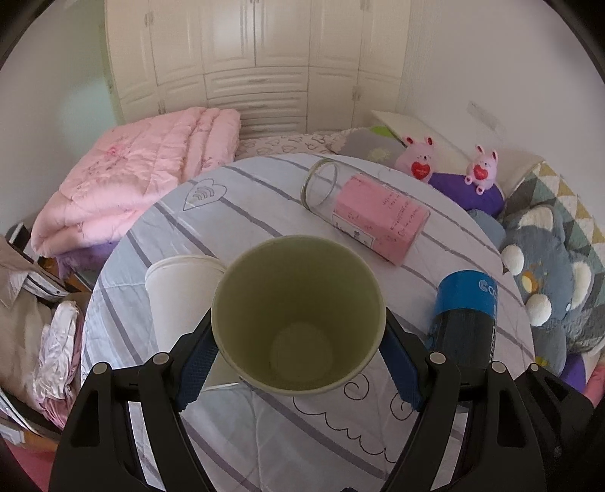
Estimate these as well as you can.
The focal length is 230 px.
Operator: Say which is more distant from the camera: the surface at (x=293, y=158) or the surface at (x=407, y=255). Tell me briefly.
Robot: It would be the surface at (x=293, y=158).
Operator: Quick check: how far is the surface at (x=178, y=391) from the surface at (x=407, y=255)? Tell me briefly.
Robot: I'd say 9.8 inches.
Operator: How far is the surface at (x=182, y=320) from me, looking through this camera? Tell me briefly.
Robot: It's roughly 5.3 inches from the lens.
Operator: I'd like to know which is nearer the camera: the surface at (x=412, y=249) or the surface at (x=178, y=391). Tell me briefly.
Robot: Going with the surface at (x=178, y=391).
